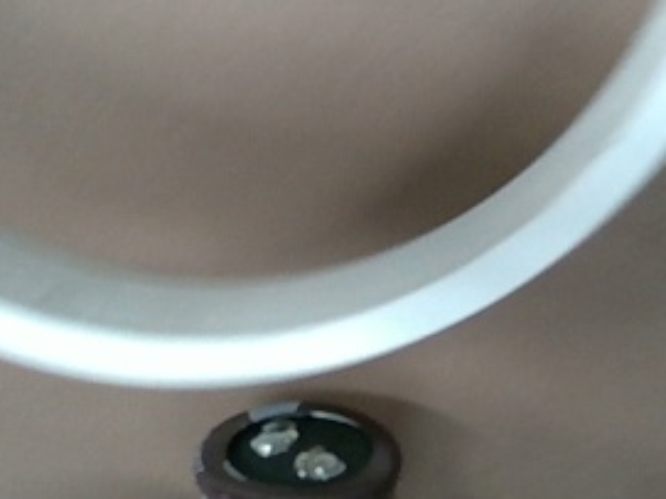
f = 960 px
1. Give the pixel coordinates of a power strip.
I can't see the power strip here.
